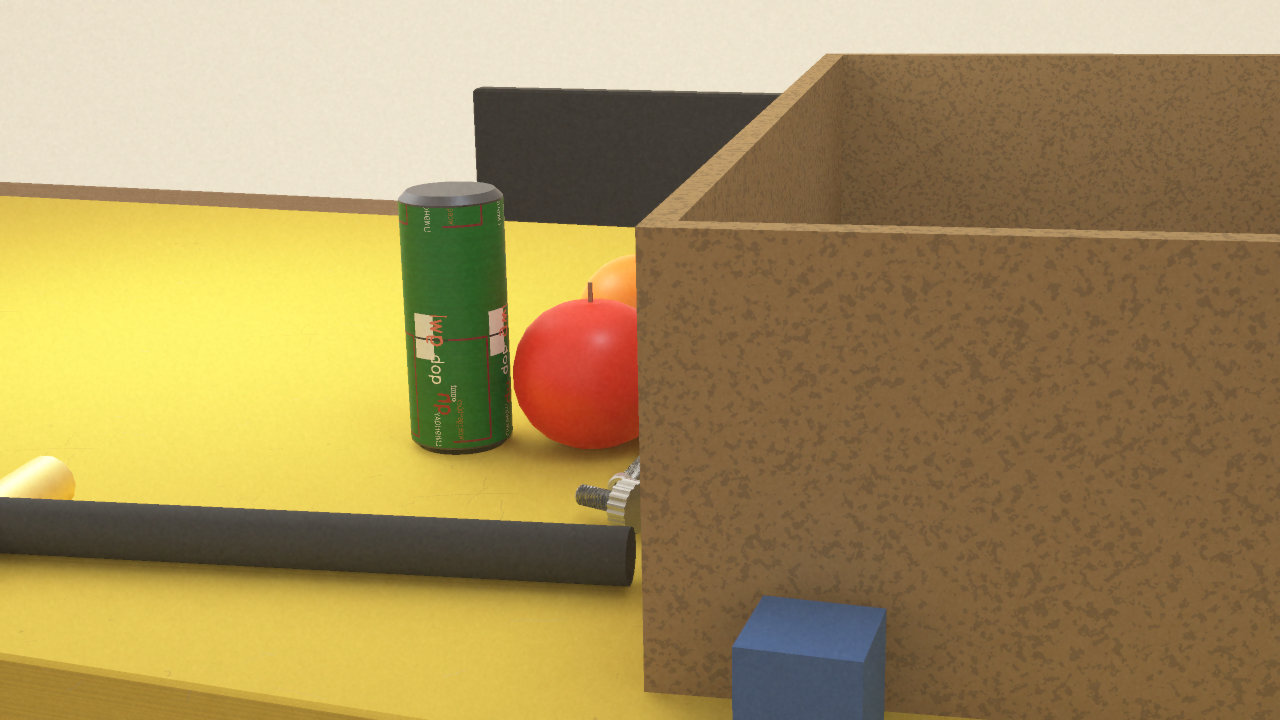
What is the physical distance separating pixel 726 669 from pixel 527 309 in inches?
23.45

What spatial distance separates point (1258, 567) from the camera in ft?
1.808

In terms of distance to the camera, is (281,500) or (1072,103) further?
(1072,103)

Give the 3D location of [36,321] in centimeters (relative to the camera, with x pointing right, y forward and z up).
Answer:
(-41.3, 116.2, 2.6)

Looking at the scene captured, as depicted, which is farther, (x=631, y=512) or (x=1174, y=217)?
(x=1174, y=217)

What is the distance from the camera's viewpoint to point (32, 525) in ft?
2.401

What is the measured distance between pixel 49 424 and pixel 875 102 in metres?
0.554

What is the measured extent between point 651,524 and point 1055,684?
0.485 feet

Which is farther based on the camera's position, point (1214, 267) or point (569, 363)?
point (569, 363)

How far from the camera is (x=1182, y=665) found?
565 millimetres

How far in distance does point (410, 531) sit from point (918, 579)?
0.229 metres

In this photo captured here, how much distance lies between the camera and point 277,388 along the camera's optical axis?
99.3 cm

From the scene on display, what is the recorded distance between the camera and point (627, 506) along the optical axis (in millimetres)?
749

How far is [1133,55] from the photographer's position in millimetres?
1078

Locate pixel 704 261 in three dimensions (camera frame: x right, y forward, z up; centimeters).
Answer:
(2.1, 56.3, 3.3)

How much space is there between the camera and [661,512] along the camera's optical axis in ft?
1.937

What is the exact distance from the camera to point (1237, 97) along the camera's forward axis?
1071 millimetres

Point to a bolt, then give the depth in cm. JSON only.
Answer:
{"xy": [615, 502], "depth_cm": 75.1}
